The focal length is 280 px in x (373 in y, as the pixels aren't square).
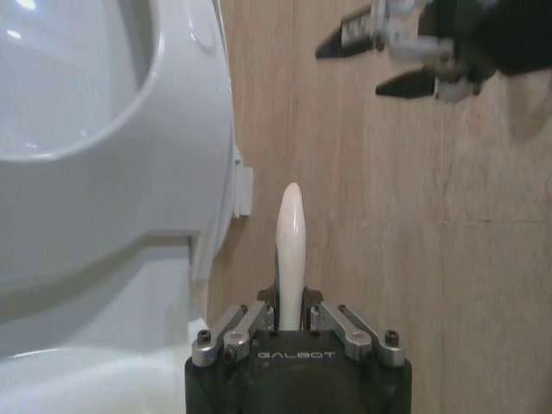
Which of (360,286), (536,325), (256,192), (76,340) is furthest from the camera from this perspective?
(256,192)

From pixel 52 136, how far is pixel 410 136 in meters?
0.496

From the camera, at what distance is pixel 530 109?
39.8 cm

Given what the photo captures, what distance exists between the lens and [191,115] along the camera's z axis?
0.269 m

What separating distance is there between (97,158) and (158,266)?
101 millimetres

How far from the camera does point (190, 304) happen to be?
30.6 cm

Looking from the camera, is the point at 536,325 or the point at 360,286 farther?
the point at 360,286

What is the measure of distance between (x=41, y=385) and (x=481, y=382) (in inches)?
21.02

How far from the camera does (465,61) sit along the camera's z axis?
20.1 centimetres

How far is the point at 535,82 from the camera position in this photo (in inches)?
15.64

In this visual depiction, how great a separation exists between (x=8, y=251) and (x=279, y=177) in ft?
1.643

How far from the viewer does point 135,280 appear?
0.858 ft

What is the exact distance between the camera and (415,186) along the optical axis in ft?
1.575

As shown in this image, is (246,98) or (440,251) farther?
(246,98)

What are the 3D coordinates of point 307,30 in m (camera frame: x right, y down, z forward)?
(0.059, -0.300, 0.622)

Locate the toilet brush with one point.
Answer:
(290, 250)

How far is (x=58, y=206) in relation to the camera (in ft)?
0.642

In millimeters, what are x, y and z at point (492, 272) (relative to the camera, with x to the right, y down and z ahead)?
(318, 70, 415)
